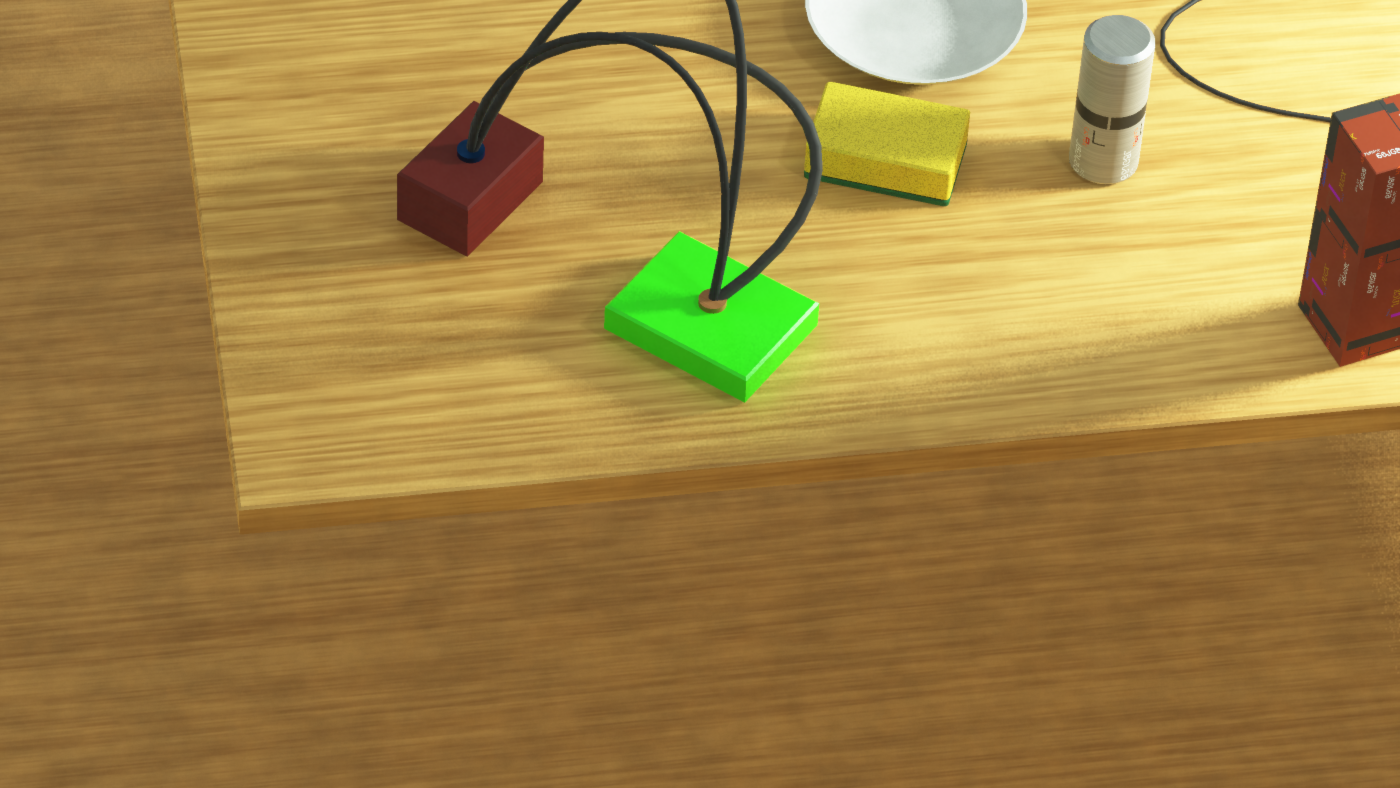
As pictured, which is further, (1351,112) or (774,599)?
(774,599)

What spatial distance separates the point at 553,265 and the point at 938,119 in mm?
318

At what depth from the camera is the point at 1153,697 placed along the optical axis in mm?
4691

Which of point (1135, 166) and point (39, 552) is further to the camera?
point (39, 552)

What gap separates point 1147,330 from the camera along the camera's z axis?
4060mm

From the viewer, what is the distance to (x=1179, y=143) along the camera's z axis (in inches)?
165.14

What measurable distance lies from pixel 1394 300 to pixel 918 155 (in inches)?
14.86

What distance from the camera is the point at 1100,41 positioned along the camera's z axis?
4.073m

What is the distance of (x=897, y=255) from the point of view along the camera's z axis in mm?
4102

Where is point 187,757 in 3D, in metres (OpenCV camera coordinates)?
(-0.430, 0.305, 4.603)

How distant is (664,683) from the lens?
4679 mm

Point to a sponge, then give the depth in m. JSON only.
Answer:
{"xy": [889, 143], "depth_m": 4.129}

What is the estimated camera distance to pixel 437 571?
15.594ft

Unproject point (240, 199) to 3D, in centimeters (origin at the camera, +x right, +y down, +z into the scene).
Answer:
(-34.4, -14.6, 411.3)

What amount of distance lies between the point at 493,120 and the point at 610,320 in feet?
0.570

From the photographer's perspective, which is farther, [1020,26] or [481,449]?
[1020,26]

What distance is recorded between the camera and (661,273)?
4.042 metres

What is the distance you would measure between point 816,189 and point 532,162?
0.761ft
